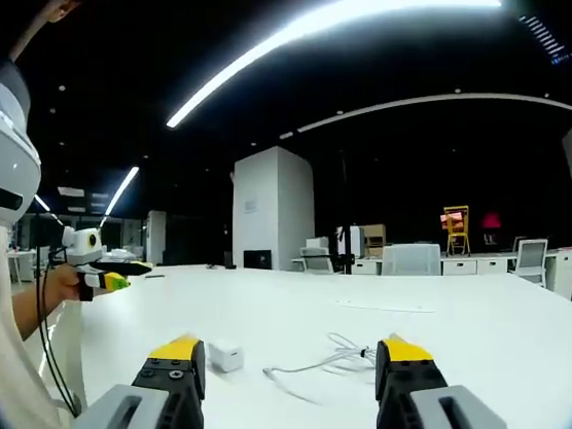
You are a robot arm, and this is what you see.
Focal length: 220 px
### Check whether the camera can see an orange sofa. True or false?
False

### Depth of the surface at (418, 265) from the viewer (inches)?
That's 52 inches.

### Can you tell me whether the surface at (283, 261) or the small white charger adapter near (225, 355) is closer to the camera? Don't guess: give absent if it isn't shown.
The small white charger adapter near (225, 355), I think.

### quick q: the surface at (380, 227) farther from cam than the surface at (453, 302)? True or false?
True

